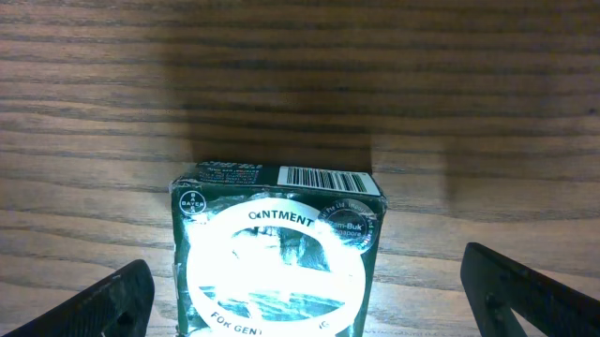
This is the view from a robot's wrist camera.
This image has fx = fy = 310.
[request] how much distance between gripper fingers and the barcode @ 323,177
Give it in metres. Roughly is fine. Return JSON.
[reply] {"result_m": 0.03}
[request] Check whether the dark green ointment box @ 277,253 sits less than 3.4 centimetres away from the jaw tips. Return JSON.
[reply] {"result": true}
